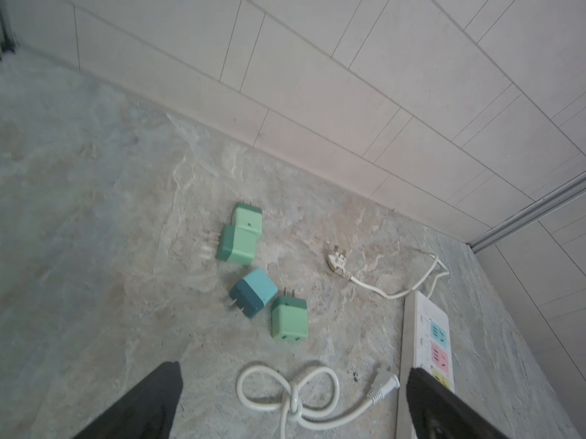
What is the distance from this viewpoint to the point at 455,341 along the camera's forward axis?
448 mm

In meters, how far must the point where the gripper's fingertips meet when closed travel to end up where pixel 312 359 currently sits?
0.229

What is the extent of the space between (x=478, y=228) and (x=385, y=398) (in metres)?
0.663

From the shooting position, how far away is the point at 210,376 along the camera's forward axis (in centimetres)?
23.5

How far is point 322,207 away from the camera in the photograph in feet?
1.625

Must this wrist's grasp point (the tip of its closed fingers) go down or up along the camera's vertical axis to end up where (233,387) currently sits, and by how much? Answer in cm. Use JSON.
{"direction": "down", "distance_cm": 10.2}

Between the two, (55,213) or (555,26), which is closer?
(55,213)

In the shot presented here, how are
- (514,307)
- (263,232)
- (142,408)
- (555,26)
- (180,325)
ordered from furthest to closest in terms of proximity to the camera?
1. (514,307)
2. (555,26)
3. (263,232)
4. (180,325)
5. (142,408)

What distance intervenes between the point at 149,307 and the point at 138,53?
1.332ft

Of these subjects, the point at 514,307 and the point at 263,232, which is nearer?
the point at 263,232

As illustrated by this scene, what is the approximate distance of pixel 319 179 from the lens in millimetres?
555

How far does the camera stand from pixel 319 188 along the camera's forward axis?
1.746 feet

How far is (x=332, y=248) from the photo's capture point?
435 mm

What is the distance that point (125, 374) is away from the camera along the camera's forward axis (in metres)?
0.208

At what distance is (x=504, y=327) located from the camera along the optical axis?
1.854 feet

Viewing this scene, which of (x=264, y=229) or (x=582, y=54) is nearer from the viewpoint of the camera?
(x=264, y=229)

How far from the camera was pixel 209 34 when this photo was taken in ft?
1.373

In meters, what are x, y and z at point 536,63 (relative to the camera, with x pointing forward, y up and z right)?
(0.449, 0.264, 0.439)

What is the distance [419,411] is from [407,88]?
52.1 centimetres

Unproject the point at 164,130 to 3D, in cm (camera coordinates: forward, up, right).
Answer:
(41.1, 13.5, -21.0)

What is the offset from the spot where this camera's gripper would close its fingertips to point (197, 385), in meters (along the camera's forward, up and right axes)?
(0.133, -0.092, -0.091)

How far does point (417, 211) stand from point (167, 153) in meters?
0.628

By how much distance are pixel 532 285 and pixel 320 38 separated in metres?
0.805

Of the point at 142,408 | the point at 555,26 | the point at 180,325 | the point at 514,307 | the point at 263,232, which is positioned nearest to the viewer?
the point at 142,408

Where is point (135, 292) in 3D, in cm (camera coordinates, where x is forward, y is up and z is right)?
(25.0, -7.0, -16.0)

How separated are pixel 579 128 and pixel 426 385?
77.7 centimetres

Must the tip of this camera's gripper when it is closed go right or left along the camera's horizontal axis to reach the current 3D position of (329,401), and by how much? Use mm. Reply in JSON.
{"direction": "right", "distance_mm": 40}
